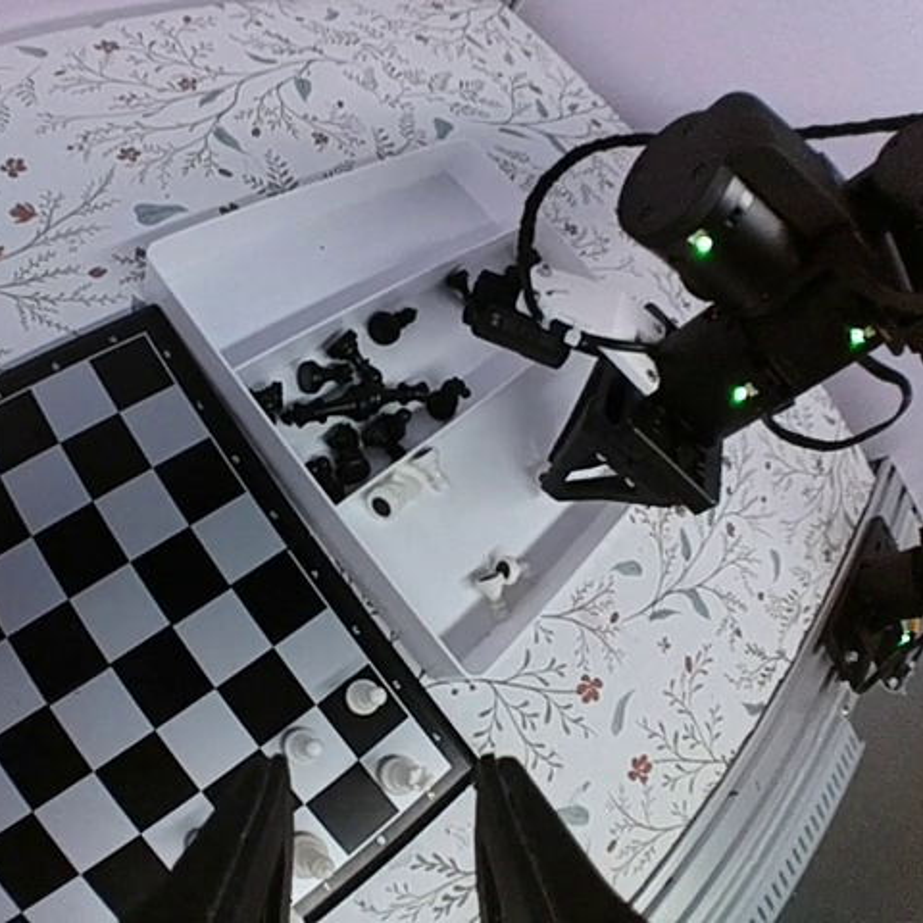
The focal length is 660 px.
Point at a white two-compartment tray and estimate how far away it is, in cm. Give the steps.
Position in the image: (258, 283)
Endpoints: (298, 190), (567, 580)
Size in pixels = sqrt((567 - 298)^2 + (580 - 190)^2) = 474 px
Physical size ≈ 27.2 cm
Depth = focal length * physical size / size in pixels = 660 * 27.2 / 474 = 37.9 cm
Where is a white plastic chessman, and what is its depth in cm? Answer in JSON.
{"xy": [314, 864], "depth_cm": 23.4}
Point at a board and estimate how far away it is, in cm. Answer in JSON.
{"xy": [56, 606], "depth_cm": 24.3}
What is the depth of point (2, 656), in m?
0.226
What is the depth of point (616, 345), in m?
0.275
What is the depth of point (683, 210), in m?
0.192
